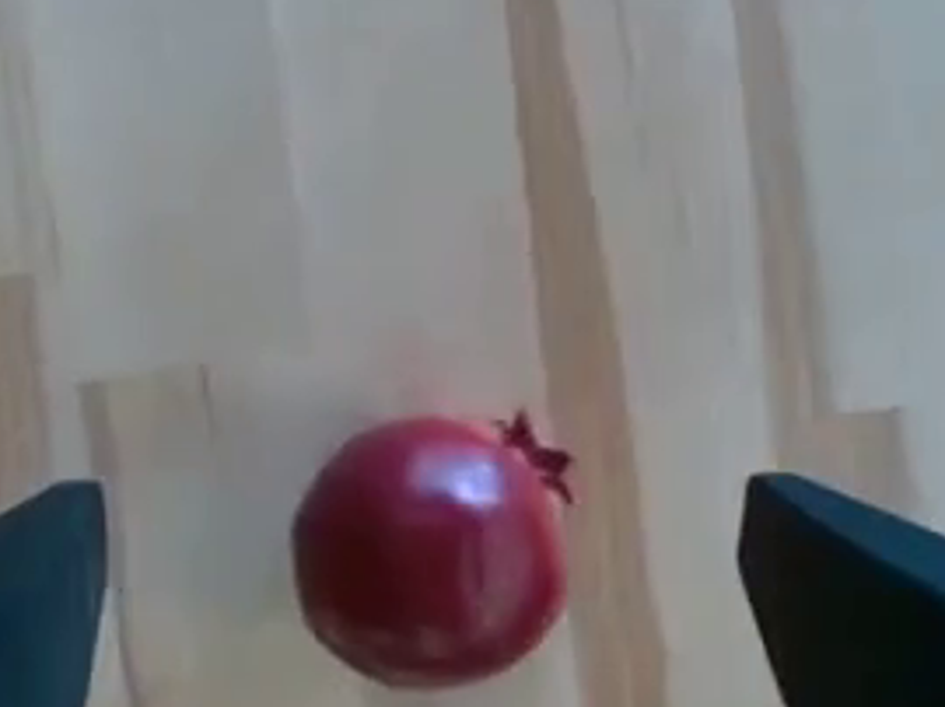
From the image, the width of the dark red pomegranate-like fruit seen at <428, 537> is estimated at five centimetres.
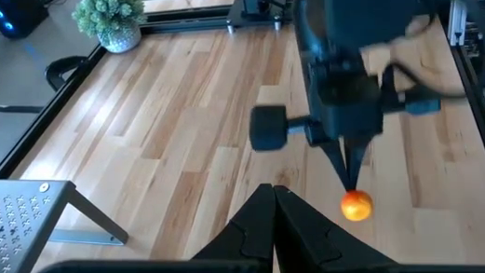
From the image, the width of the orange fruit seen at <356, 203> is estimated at three centimetres.
